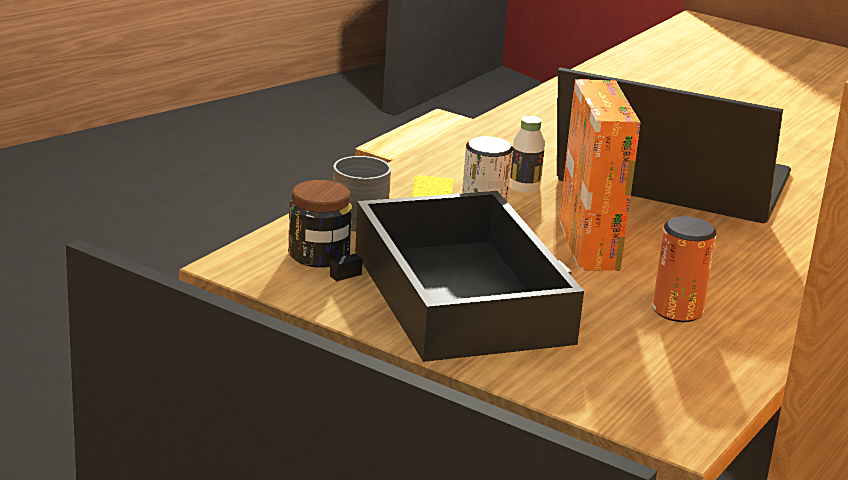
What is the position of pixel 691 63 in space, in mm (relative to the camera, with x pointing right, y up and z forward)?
(508, 335, 2853)

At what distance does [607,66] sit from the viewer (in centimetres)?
280.6

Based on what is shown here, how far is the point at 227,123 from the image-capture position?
478.2 centimetres

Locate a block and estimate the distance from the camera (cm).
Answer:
[346,267], 195.7 cm

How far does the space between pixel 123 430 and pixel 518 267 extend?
21.69 inches

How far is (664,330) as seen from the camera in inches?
74.55

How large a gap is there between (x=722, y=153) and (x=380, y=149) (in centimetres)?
194.2

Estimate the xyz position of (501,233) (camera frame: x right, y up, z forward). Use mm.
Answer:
(105, 9, 2036)

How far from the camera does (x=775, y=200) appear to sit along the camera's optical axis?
7.415ft

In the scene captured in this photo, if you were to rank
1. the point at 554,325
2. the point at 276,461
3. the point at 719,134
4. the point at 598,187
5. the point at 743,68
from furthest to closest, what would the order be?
the point at 743,68 > the point at 719,134 > the point at 598,187 > the point at 554,325 > the point at 276,461

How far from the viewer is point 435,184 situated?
219.5 centimetres

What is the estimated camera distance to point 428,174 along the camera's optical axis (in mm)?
2293

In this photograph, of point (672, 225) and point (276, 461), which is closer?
point (276, 461)

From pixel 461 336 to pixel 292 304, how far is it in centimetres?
23.8

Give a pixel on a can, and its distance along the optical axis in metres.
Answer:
[684,269], 1.879 metres

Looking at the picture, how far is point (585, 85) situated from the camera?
205.6 centimetres

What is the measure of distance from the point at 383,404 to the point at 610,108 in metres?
0.606

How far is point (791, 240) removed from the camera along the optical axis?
2161 mm

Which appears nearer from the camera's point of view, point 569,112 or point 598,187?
point 598,187
